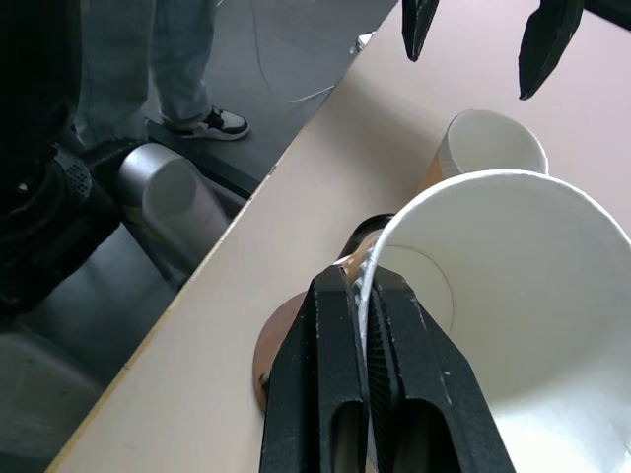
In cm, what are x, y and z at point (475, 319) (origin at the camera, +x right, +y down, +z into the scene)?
(6.0, 3.0, 14.0)

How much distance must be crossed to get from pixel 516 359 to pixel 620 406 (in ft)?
0.093

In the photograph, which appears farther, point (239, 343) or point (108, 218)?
point (108, 218)

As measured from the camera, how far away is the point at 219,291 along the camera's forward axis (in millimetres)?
265

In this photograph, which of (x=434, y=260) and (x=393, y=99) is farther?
(x=393, y=99)

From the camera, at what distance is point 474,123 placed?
25.7cm

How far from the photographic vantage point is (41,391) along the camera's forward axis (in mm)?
373

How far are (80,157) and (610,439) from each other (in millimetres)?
442

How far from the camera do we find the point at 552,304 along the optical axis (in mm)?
113

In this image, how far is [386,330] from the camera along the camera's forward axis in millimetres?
69

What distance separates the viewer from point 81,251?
15.03 inches

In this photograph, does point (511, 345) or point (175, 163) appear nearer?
point (511, 345)

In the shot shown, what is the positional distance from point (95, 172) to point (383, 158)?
0.287 metres

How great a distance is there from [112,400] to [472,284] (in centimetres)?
21.1

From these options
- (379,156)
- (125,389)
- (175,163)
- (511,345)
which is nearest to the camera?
(511,345)

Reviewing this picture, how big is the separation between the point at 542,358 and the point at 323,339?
85mm

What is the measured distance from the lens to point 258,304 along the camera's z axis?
26.6 cm

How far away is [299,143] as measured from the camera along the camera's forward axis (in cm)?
33.0

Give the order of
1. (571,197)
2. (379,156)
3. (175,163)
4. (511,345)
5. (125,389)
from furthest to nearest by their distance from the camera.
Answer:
(175,163)
(379,156)
(125,389)
(511,345)
(571,197)

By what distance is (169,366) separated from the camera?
239mm

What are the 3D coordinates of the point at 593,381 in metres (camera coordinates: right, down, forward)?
(0.076, 0.039, 0.102)

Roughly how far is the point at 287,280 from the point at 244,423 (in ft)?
0.314

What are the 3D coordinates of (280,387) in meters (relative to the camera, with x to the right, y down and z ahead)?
(-0.005, 0.024, 0.062)
